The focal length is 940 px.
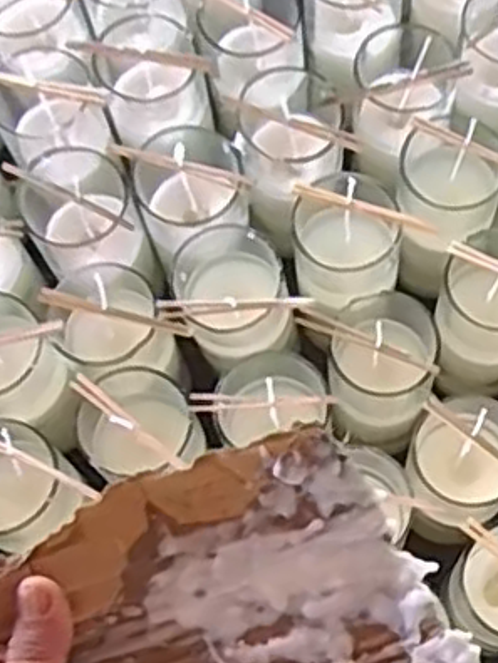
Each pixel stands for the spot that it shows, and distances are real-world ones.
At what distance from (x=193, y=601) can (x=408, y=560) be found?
89 mm

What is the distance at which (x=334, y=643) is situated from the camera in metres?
0.366

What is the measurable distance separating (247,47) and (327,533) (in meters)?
0.401

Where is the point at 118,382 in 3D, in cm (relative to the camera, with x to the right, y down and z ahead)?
(-7.7, 3.3, 58.2)

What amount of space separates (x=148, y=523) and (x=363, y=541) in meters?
0.087

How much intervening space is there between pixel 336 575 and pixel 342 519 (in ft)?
0.075

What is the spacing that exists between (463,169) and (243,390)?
0.207 meters

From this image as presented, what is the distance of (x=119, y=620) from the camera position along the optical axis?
376 millimetres

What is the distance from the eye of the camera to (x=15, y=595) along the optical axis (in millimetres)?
366

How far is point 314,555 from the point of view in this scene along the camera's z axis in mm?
376

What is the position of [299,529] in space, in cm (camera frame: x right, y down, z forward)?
(2.0, 8.1, 37.8)

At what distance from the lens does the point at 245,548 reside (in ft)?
1.239

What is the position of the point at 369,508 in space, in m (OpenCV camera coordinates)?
(0.049, 0.072, 0.375)

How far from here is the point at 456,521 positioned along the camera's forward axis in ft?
1.661

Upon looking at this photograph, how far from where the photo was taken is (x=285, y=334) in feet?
2.024

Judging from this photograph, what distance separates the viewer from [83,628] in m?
0.372

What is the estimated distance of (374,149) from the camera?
0.652 m
